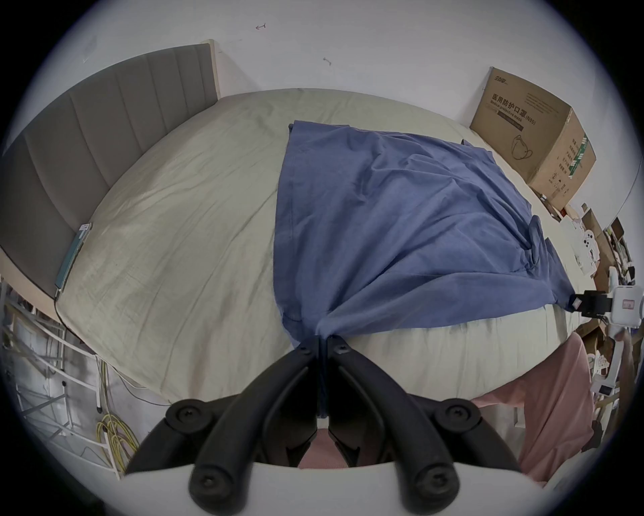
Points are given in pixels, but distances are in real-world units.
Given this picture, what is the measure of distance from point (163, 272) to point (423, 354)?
0.905 feet

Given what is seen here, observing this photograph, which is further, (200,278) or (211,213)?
(211,213)

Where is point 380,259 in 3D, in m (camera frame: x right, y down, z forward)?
(0.056, 0.001, 0.179)

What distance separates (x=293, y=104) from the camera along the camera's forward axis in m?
0.49

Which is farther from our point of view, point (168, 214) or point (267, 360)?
point (168, 214)

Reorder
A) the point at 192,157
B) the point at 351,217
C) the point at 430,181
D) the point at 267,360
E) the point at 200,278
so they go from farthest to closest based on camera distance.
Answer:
the point at 192,157 > the point at 430,181 > the point at 351,217 > the point at 200,278 > the point at 267,360

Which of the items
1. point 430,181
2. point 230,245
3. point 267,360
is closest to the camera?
point 267,360

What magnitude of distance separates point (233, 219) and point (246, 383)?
17.3cm

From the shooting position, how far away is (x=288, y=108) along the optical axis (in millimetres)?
462

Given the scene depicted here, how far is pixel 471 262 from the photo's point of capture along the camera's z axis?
7.16 inches

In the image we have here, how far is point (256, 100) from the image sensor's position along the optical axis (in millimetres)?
557

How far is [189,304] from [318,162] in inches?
9.96

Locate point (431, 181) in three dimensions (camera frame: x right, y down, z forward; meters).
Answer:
(0.168, -0.119, 0.247)

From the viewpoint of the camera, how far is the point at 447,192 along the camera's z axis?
0.765 feet

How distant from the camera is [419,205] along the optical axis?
22.2cm

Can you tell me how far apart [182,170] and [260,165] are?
6.55 inches

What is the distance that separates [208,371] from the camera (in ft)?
0.39

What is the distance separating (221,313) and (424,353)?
183 millimetres

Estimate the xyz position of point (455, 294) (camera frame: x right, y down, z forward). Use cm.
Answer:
(13.1, 3.5, 15.7)

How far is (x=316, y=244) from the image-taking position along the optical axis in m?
0.19

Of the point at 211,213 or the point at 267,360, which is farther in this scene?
the point at 211,213

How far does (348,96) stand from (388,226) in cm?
78.1

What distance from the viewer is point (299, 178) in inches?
9.62
